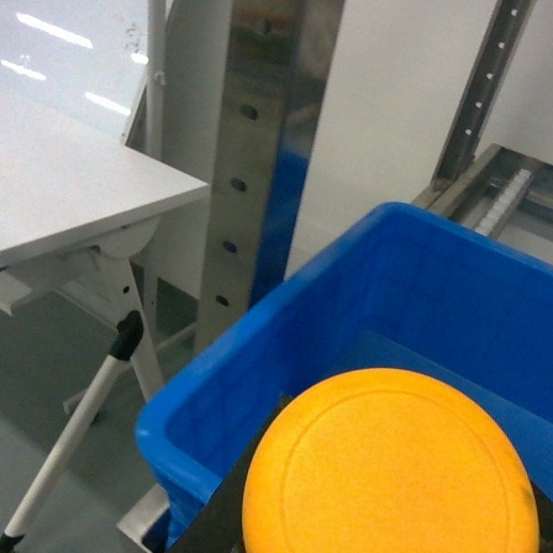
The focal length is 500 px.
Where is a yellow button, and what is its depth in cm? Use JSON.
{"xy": [386, 484], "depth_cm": 6.5}
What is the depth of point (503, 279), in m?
0.435
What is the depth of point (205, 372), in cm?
28.1
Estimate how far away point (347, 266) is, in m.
0.414
